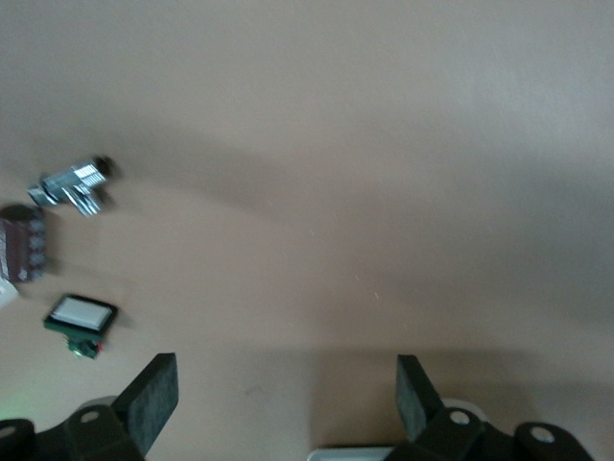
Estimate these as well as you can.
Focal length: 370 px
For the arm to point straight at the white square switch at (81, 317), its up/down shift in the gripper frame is 2.5 cm down.
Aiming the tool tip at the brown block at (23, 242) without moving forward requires 21.8 cm left and 4.4 cm up.
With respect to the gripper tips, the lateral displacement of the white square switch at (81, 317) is 19.3 cm left.
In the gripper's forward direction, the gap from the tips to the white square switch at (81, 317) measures 16.0 cm.
